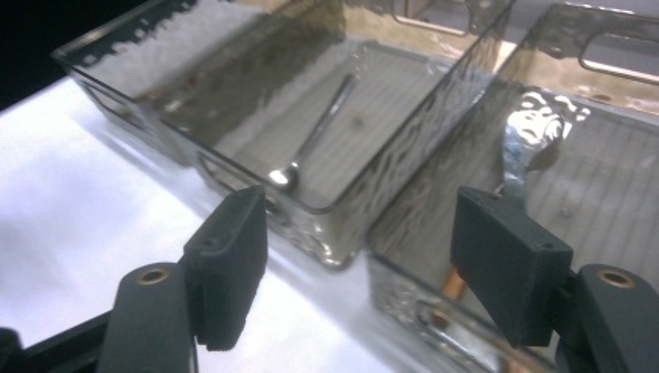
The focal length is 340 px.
(1) The fork at [521, 153] and point [72, 20]: which of them is farther from the lens?
Solution: Point [72, 20].
(2) Point [345, 78] and point [28, 305]: which of them is farther from the lens?
Solution: Point [345, 78].
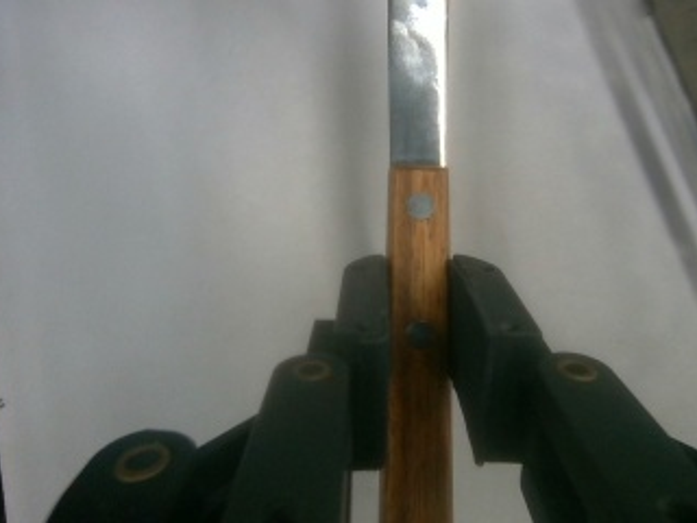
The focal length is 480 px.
(3) Point [25, 502] and the handle at [417, 214]: which of them is farther from the lens?
Solution: Point [25, 502].
